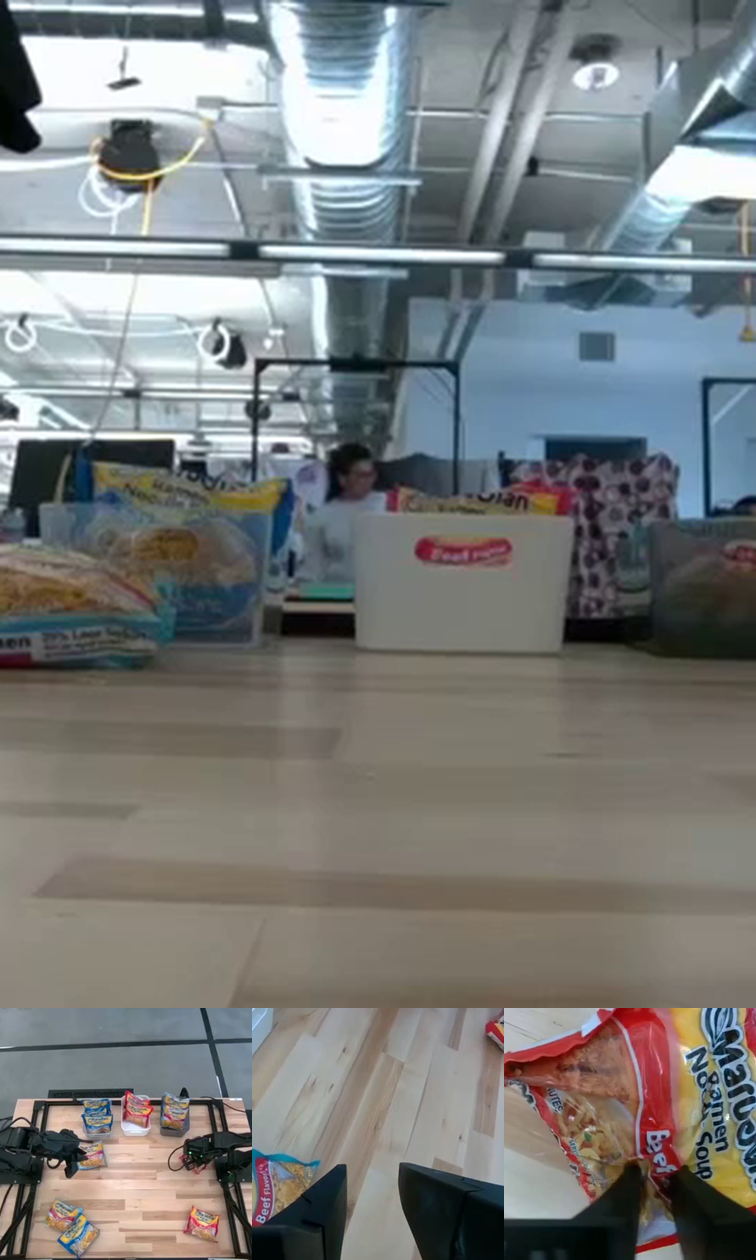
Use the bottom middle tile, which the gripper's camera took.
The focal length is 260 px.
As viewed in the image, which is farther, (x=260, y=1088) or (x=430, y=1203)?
(x=260, y=1088)

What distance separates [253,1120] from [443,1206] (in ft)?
1.034

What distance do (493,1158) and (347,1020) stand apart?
335mm

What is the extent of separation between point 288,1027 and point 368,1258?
0.365m

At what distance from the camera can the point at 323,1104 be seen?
367 mm

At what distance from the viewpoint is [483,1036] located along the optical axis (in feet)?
1.790

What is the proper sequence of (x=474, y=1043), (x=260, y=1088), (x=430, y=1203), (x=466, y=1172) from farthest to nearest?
1. (x=474, y=1043)
2. (x=466, y=1172)
3. (x=260, y=1088)
4. (x=430, y=1203)

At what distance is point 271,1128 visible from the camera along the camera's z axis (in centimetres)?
32.8

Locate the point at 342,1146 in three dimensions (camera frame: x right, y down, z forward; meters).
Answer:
(-0.049, 0.018, 0.349)

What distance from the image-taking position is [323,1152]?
1.105ft

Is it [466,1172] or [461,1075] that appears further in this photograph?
[461,1075]

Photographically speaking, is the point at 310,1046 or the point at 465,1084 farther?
the point at 465,1084

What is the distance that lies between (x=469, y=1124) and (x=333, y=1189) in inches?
15.47

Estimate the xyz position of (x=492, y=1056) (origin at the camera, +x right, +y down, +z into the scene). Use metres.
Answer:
(0.223, -0.153, 0.527)

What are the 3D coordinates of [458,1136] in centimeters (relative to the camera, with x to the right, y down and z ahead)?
(12.3, 0.4, 41.6)

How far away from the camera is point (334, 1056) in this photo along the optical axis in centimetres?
40.9

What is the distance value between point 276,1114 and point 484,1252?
1.087 feet

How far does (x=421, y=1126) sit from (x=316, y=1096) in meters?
0.167

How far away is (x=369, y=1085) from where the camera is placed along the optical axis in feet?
1.332

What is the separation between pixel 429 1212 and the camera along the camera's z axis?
0.078m

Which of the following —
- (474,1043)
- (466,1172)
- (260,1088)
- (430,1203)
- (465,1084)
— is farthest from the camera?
(474,1043)

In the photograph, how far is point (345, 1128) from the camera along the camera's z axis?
362 mm

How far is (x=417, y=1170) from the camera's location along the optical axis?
0.092 metres
